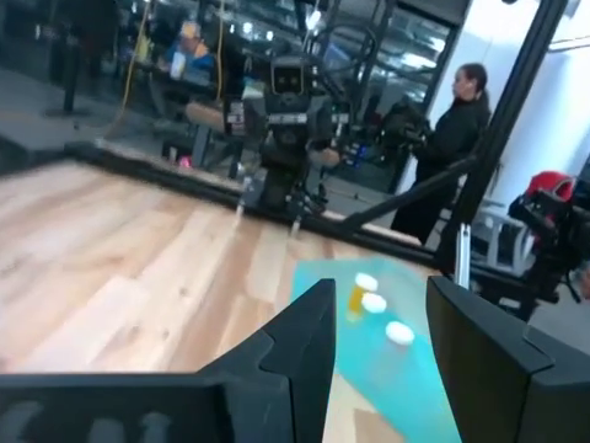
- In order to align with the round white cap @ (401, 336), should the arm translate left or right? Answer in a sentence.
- To center on the round white cap @ (401, 336), the arm must translate right.
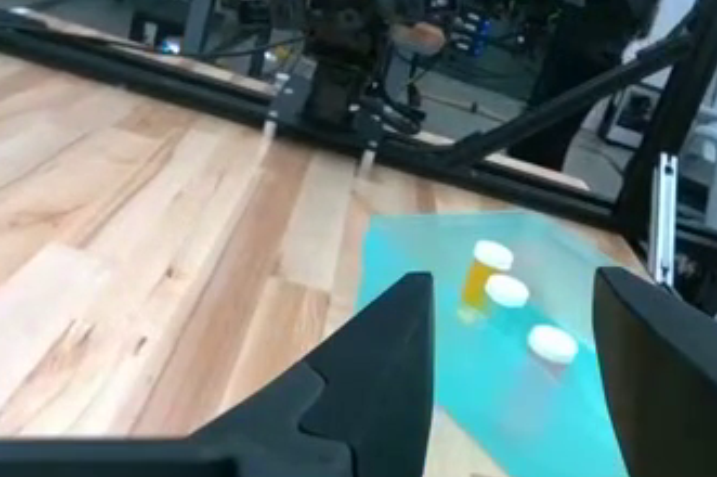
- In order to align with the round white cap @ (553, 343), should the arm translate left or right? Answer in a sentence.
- To center on the round white cap @ (553, 343), the arm must translate right.
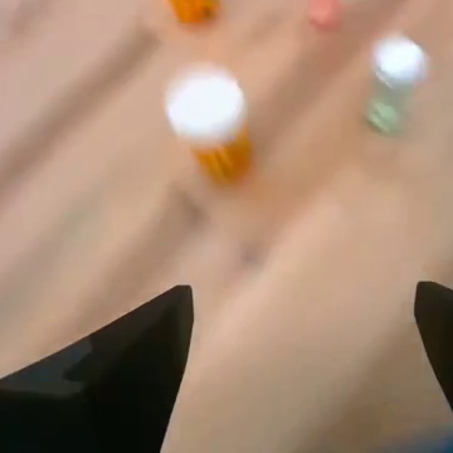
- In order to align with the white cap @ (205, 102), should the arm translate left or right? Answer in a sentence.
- To center on the white cap @ (205, 102), the arm must translate left.
